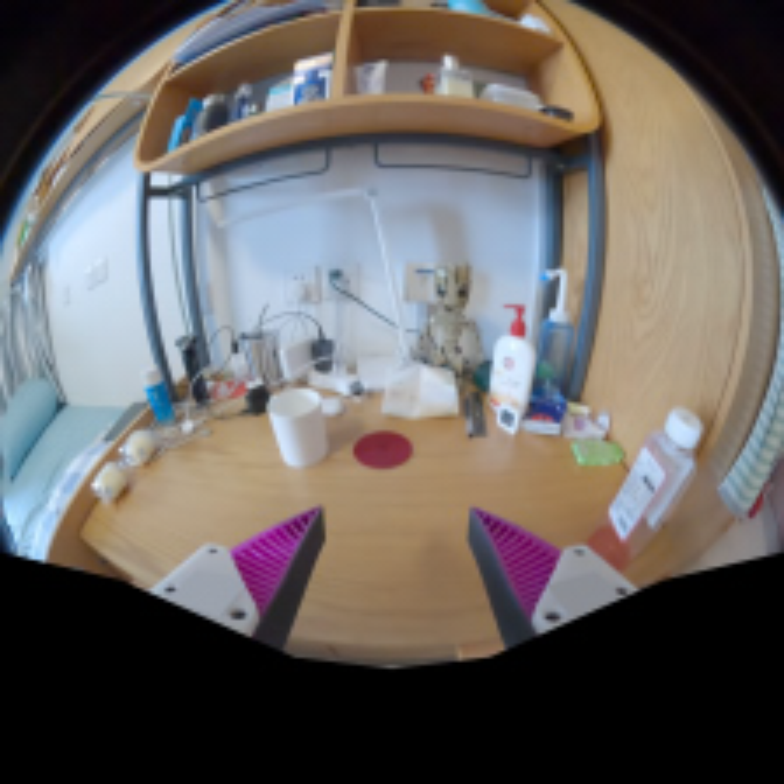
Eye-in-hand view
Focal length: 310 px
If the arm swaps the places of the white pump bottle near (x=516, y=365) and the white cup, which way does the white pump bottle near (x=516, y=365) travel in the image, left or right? left
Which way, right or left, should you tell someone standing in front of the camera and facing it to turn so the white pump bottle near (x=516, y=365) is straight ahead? left
